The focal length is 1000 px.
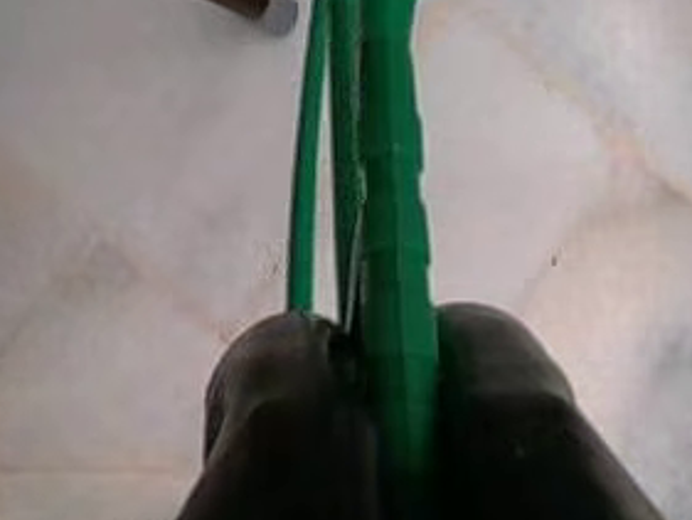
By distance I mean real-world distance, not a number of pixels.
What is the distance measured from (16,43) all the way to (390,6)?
58.9 centimetres

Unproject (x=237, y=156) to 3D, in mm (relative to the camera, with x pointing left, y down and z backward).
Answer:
(70, -65, -633)

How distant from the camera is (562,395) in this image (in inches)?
2.86

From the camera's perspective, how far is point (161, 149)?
2.059ft

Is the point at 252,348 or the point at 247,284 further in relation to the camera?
the point at 247,284

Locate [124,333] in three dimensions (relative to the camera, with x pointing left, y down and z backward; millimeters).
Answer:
(140, 47, -616)

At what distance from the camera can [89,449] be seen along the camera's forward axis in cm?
60.8

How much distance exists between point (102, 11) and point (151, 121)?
7.8 centimetres

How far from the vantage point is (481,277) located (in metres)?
0.648

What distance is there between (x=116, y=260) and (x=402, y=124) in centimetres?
55.7

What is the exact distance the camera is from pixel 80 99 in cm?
62.4

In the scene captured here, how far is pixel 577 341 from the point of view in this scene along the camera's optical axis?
653 mm

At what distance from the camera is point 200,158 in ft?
2.066

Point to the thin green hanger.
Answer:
[380,50]

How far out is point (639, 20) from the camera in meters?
0.672

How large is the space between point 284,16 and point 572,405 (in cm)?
59.3

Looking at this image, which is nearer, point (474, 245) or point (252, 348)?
point (252, 348)
